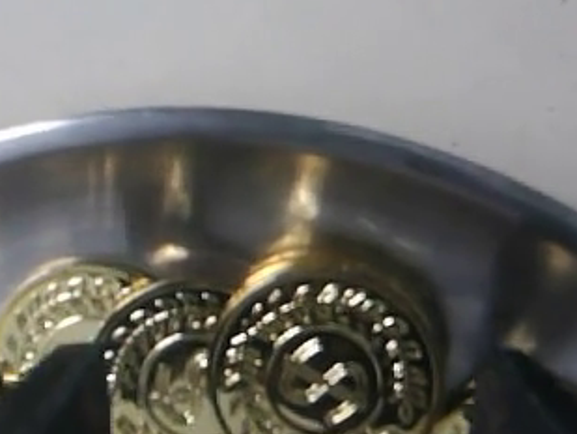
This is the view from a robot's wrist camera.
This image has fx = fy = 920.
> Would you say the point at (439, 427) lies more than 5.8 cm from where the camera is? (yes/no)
Yes
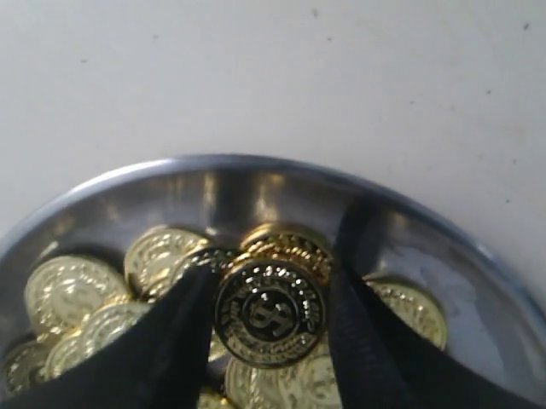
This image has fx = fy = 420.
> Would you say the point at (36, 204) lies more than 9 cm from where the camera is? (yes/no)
Yes
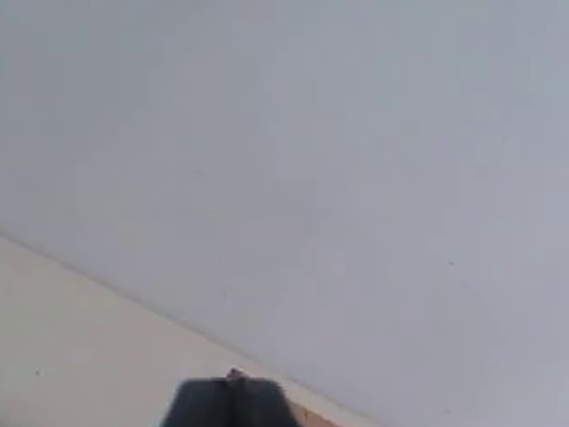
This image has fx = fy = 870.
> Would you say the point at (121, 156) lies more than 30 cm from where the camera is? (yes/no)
Yes
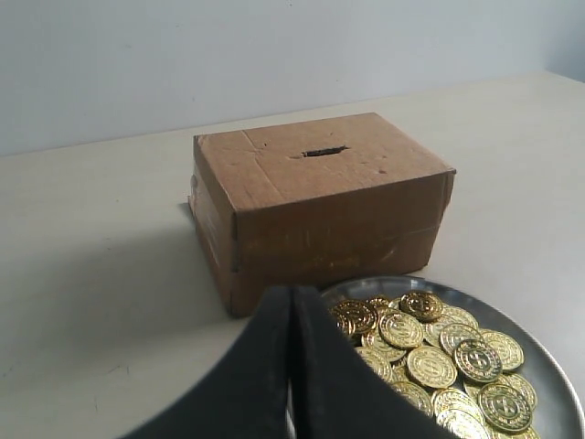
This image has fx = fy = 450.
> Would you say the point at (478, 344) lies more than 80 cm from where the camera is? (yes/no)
No
